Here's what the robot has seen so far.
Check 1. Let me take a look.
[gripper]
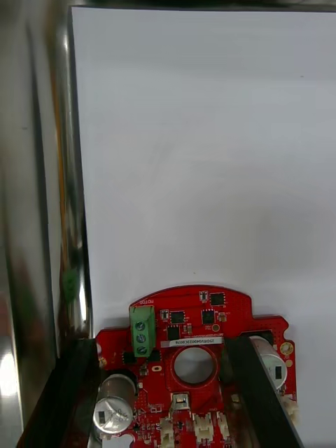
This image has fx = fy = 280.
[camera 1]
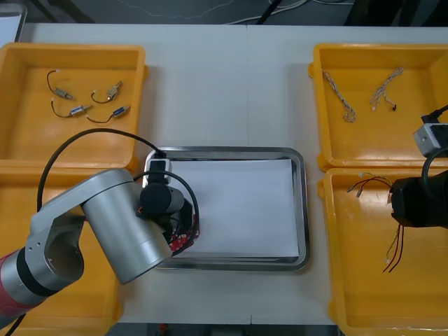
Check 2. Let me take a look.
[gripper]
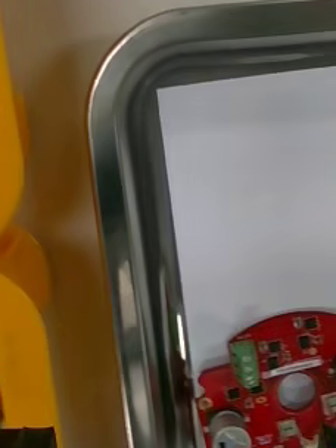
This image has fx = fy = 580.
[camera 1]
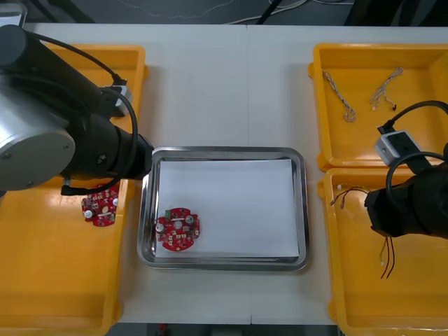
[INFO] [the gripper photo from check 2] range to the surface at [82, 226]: 245 mm.
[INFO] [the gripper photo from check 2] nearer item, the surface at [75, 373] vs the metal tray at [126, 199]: The metal tray at [126, 199].
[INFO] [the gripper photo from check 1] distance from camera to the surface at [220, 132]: 109 mm.
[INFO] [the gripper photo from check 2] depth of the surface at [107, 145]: 206 mm.
